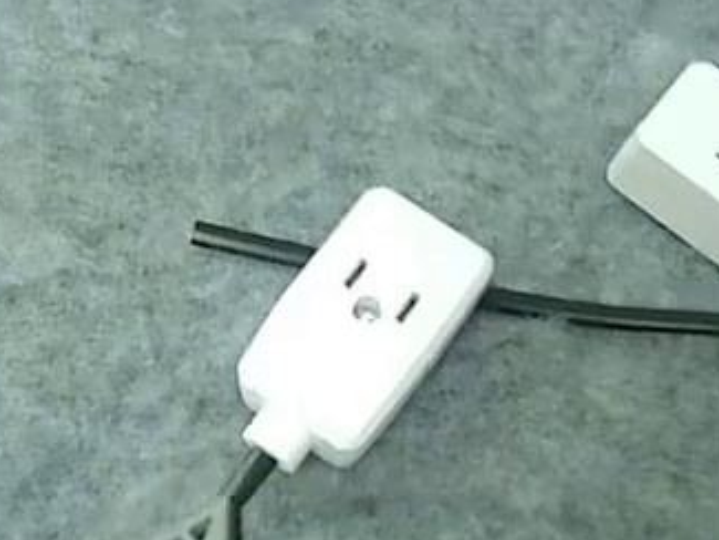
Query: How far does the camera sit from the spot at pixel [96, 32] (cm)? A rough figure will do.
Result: Approximately 18 centimeters.
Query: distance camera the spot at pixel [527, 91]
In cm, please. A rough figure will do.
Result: Depth: 18 centimeters.
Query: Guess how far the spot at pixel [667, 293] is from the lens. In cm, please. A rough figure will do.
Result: That's 17 centimeters.
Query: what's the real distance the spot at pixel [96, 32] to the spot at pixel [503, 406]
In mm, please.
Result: I get 99 millimeters.
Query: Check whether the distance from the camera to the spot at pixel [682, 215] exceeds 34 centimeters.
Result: no
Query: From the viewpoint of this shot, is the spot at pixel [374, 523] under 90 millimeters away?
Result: no
